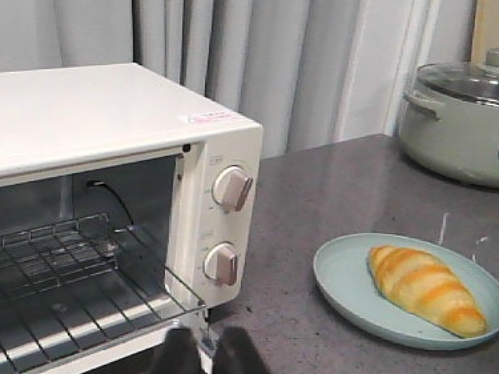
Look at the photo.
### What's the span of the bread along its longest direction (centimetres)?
approx. 12.8 centimeters

